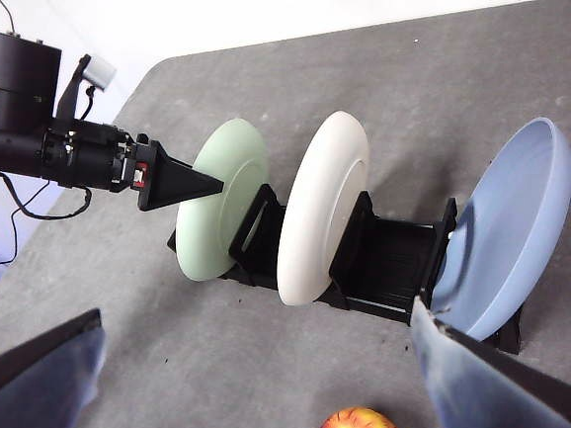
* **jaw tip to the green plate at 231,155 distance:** 350 mm
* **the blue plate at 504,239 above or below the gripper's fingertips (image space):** above
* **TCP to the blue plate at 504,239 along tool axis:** 246 mm
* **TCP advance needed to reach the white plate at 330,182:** 243 mm
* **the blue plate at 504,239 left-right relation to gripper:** right
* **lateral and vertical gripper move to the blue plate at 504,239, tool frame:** 211 mm right, 72 mm down
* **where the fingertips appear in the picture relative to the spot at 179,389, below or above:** above
